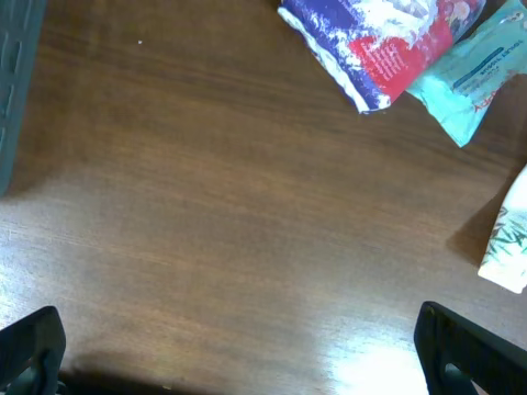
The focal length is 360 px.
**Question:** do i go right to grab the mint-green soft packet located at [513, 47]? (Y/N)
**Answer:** Y

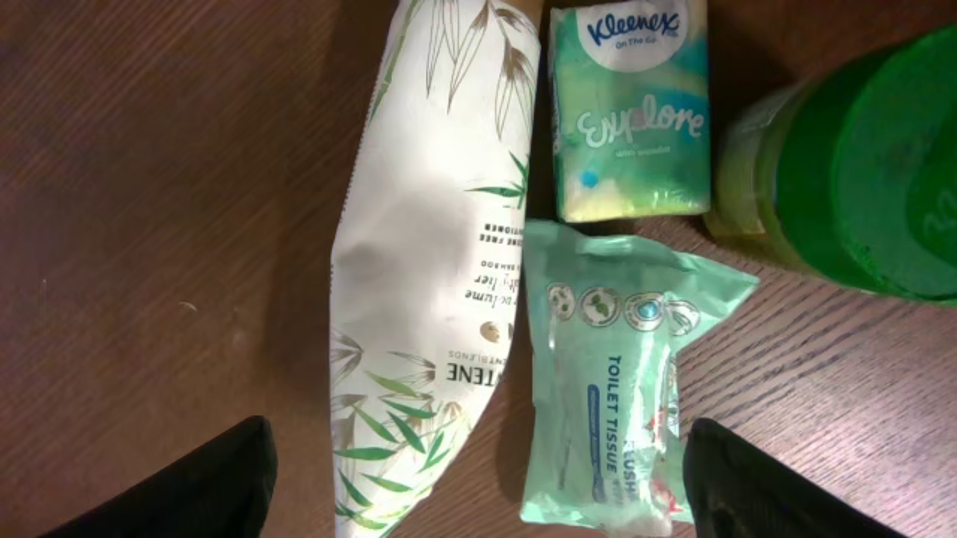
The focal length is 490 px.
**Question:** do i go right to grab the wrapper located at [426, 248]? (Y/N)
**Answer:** N

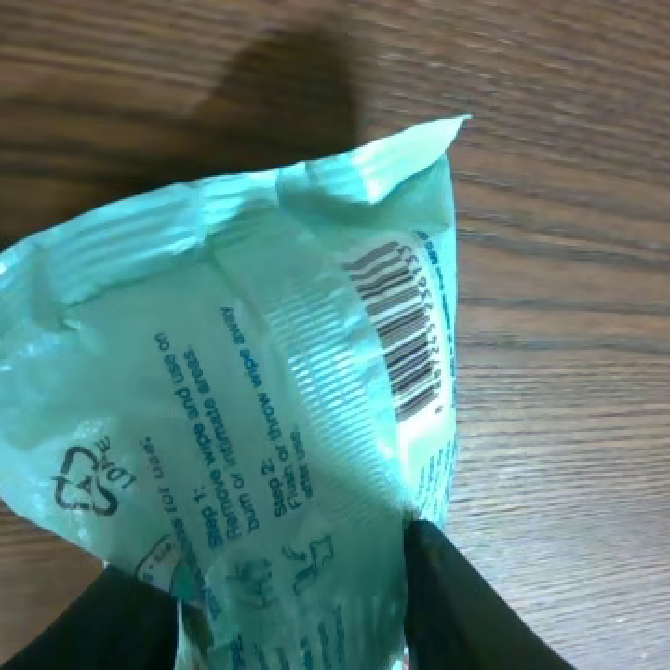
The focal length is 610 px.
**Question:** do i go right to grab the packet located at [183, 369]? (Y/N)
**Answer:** N

